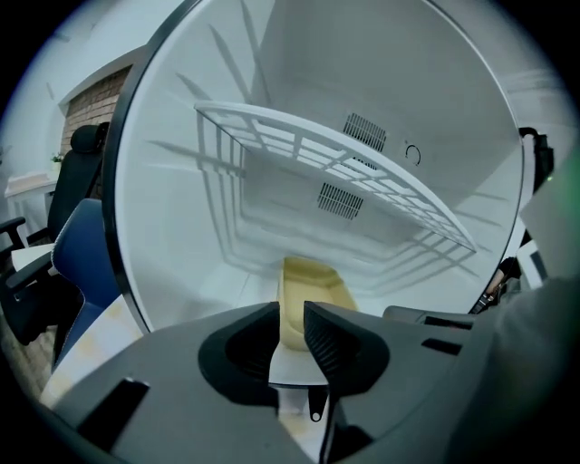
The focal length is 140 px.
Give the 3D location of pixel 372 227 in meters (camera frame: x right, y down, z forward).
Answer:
(0.175, -0.013, 0.272)

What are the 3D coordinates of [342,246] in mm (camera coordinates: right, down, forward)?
(110, 26, 286)

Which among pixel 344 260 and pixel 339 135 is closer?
pixel 339 135

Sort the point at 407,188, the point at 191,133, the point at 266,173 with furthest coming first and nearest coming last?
1. the point at 266,173
2. the point at 407,188
3. the point at 191,133

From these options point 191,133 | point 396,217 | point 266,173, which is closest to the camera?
point 191,133

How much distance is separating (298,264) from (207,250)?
0.166 m

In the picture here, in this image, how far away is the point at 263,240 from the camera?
0.278 metres

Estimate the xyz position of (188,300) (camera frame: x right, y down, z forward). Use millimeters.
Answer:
(-121, 79, 130)

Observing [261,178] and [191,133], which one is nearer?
[191,133]

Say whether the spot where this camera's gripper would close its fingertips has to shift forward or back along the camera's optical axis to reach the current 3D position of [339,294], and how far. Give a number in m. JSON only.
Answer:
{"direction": "forward", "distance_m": 0.121}

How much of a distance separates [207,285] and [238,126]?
0.199 meters

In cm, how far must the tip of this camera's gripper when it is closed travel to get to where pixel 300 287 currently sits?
15.6

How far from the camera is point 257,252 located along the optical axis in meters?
0.286

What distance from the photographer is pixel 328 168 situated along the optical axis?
5.41 inches

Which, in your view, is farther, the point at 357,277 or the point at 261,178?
the point at 357,277

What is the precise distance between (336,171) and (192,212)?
0.499 ft

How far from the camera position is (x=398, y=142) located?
21.1 centimetres

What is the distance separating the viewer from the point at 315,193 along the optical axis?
24.9 centimetres

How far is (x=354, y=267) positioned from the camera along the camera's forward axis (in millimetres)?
304

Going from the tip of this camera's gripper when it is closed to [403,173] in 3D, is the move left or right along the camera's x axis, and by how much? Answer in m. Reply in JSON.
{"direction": "right", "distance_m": 0.073}

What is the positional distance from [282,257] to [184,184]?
9.18 inches

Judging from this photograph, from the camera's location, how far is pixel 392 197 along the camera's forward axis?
13.6 cm

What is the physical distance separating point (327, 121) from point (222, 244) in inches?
11.22

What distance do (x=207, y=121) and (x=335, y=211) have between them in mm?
242

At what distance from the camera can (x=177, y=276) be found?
0.353 ft

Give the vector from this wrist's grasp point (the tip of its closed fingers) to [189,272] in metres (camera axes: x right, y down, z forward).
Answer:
(-0.121, -0.010, 0.020)

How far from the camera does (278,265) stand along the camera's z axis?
0.967 ft
